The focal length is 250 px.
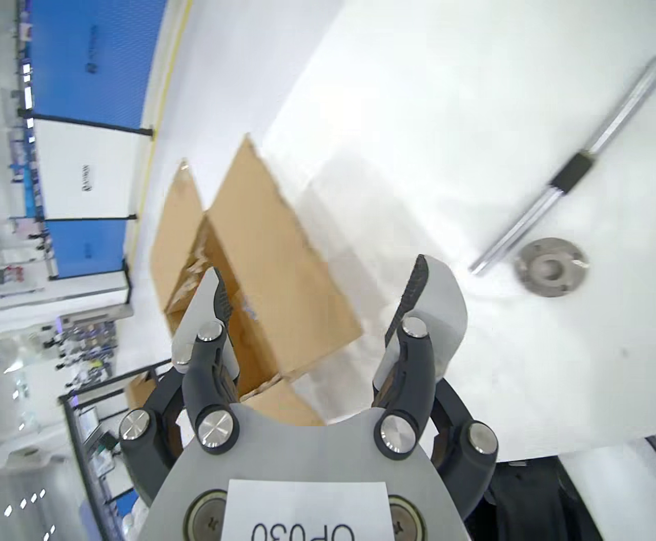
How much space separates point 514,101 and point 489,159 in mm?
57

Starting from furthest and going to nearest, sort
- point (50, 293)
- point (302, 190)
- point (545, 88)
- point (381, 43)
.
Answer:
point (50, 293)
point (302, 190)
point (381, 43)
point (545, 88)

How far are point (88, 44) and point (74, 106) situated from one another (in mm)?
588

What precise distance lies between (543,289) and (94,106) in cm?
334.7

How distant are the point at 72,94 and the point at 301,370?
316.5 centimetres

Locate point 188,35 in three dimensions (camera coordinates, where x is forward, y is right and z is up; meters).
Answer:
(1.915, -1.047, 1.896)

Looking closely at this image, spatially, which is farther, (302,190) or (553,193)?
(302,190)

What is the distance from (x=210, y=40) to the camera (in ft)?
5.563

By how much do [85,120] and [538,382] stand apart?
346.4cm

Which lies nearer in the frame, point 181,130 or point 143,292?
point 181,130

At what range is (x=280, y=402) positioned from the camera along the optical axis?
27.0cm

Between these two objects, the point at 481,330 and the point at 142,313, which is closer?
the point at 481,330

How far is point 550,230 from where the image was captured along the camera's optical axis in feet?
0.699

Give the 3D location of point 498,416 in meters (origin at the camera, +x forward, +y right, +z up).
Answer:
(0.258, 0.211, -0.178)

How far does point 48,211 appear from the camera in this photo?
276.2 centimetres

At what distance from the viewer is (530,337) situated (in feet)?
0.764

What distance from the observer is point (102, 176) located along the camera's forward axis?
277.7 cm

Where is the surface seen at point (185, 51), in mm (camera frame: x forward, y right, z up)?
(1971, -1089, 1786)

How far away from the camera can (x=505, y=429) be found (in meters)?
0.253

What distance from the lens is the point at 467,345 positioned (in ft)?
0.908

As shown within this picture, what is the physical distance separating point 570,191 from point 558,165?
2.6 centimetres

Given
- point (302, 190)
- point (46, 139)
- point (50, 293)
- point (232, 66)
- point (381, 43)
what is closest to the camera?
point (381, 43)

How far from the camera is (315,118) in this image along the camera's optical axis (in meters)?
0.385
